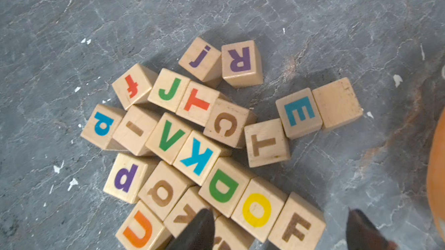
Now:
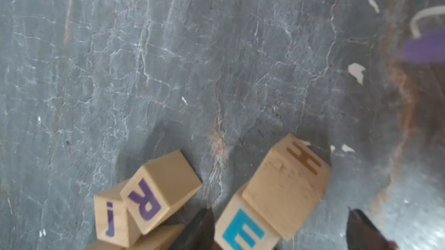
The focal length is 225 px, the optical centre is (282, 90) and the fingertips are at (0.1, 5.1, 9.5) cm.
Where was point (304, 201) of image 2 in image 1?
[349, 111]
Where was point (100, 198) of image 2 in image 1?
[201, 41]
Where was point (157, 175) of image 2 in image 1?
[256, 52]
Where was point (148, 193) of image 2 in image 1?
[245, 56]
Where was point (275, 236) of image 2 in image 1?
[321, 121]
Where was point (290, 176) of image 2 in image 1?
[349, 95]
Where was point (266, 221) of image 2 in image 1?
[319, 111]
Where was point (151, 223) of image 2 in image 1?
[235, 74]
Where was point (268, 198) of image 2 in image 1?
[329, 99]
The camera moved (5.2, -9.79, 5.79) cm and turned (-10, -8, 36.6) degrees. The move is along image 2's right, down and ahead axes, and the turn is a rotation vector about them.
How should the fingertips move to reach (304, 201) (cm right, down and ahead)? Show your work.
In image 1: (349, 111)
Lens distortion: small
With the camera's turn undone = (349, 111) rotated by (10, 8, -36.6) degrees = (371, 17)
Parallax in y = 17 − 201 = -184 px
Pixels from centre = 17 − 90 = -73 px
Depth = (focal length × move down − pixels from centre × move ahead) / parallax = (225 × (-9.79) − (-73) × 5.79) / (-184) = (-2202.75 − (-422.67)) / (-184) = -1780.08 / (-184) = 9.7 cm
Right of the camera ≈ 0.9 cm
Down from the camera ≈ 4.4 cm
From the fingertips = (right, down, depth) − fingertips = (0.9, 4.4, 9.7) − (0.1, 5.1, 9.5) = (0.8, -0.7, 0.2) cm
If I closed now, would that point be between the fingertips? yes
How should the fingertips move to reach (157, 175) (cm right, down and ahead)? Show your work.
In image 1: (256, 52)
Lens distortion: small
With the camera's turn undone = (256, 52) rotated by (10, 8, -36.6) degrees = (255, 28)
Parallax in y = 28 − 175 = -147 px
Pixels from centre = 28 − 90 = -62 px
Depth = (focal length × move down − pixels from centre × move ahead) / parallax = (225 × (-9.79) − (-62) × 5.79) / (-147) = (-2202.75 − (-358.98)) / (-147) = -1843.77 / (-147) = 12.5 cm
Right of the camera ≈ -7.0 cm
Down from the camera ≈ 4.4 cm
From the fingertips = (right, down, depth) − fingertips = (-7.0, 4.4, 12.5) − (0.1, 5.1, 9.5) = (-7.1, -0.7, 3.0) cm
If I closed now, would that point be between the fingertips? no
